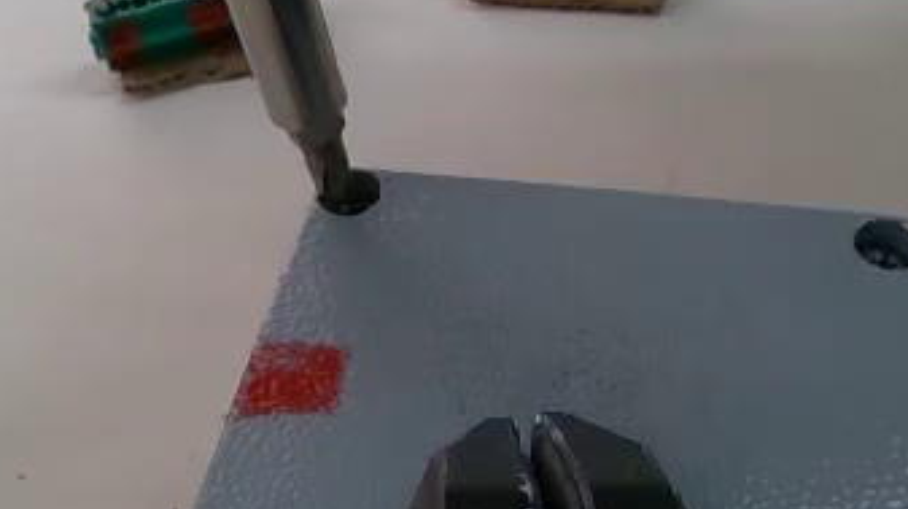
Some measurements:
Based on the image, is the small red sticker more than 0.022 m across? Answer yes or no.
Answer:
No.
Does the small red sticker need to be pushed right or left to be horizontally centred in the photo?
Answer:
Right.
